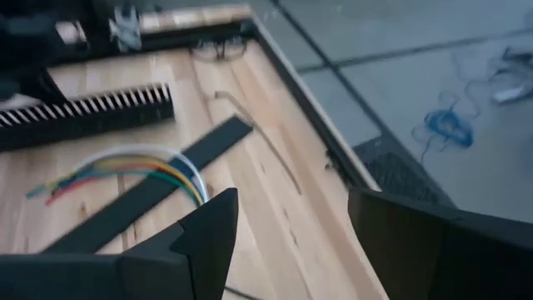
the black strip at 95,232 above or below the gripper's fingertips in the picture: below
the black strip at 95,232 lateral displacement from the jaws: left: 0.25 meters
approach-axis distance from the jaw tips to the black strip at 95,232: 0.22 meters
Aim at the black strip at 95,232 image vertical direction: down
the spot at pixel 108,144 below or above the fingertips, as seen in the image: above
